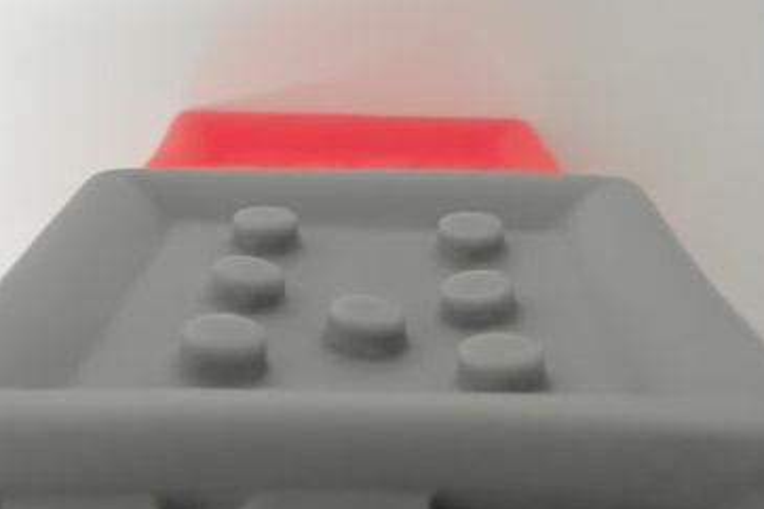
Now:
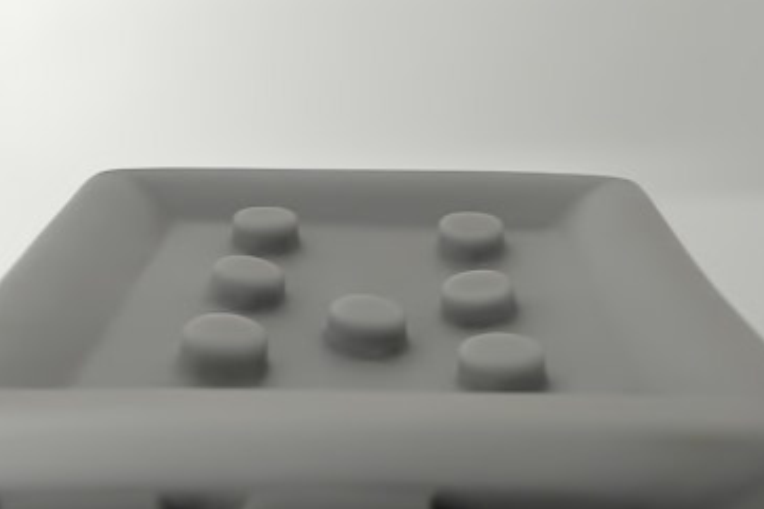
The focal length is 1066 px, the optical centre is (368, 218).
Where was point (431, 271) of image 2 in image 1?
moved
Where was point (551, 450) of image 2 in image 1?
moved
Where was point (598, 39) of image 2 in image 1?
out of view
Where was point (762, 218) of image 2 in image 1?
out of view
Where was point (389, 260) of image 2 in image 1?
moved
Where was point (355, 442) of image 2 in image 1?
moved
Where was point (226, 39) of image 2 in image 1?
out of view
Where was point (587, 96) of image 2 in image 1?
out of view
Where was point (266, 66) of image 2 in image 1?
out of view
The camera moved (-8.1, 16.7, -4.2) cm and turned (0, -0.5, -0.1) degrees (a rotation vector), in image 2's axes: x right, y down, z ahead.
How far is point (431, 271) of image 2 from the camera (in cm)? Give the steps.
Same point in image 1: it moved, so can't triangulate
Depth ≈ 9.2 cm
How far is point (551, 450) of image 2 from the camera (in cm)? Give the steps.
Same point in image 1: it moved, so can't triangulate
Depth ≈ 6.9 cm
